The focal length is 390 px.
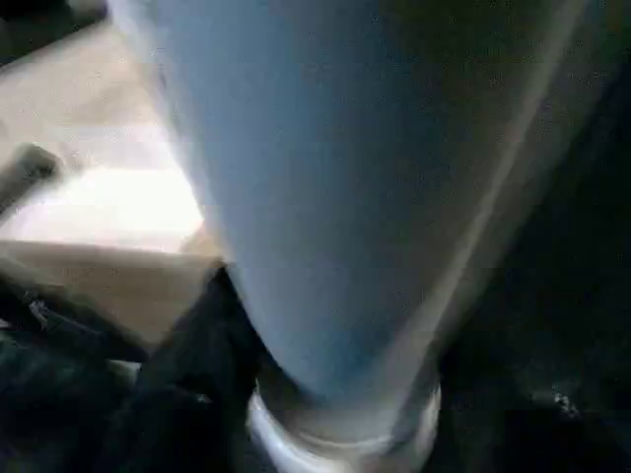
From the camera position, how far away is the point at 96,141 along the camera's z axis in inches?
10.91

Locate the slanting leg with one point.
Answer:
(325, 197)
